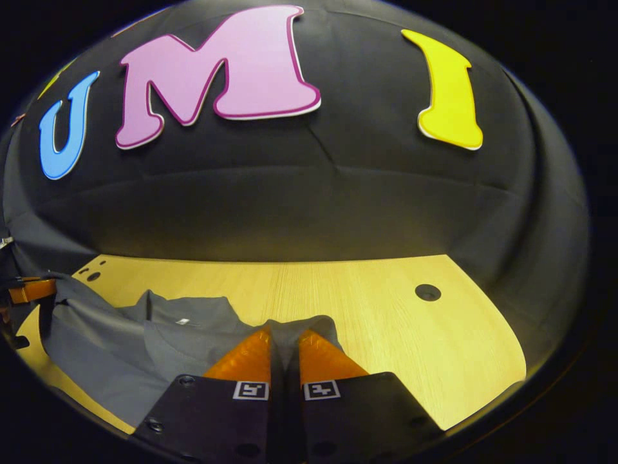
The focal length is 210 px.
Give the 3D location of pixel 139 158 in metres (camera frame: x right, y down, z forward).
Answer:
(-0.304, -0.161, 0.261)

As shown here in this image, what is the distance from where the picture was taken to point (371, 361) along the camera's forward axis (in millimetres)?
206

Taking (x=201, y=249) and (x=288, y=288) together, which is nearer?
(x=288, y=288)

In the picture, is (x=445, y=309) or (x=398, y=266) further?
(x=398, y=266)

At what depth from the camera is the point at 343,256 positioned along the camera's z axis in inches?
16.64

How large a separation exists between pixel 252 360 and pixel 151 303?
0.32 meters

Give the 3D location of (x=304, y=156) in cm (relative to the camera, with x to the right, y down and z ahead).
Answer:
(-0.4, -13.0, 29.5)

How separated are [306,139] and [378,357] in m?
0.35

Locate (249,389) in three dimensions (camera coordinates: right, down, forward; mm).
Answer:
(-20, 71, 56)

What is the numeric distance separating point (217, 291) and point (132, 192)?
11.74 inches

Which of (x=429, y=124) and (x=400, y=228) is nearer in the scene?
(x=429, y=124)

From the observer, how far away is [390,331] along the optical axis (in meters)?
0.25

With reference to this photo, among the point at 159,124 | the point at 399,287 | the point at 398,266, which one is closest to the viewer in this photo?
the point at 159,124

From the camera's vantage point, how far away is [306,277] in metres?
0.39

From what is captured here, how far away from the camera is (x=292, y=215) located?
0.36 metres

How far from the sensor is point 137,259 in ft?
1.45

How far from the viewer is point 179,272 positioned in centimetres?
39.7

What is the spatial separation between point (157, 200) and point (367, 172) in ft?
1.29

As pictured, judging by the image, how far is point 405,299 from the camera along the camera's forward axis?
31.1cm

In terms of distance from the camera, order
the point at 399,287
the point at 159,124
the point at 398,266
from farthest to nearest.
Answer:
the point at 398,266
the point at 399,287
the point at 159,124

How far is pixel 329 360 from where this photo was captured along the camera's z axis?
0.09m

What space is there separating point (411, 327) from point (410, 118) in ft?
1.18

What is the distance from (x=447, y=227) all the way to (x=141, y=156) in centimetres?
63.4
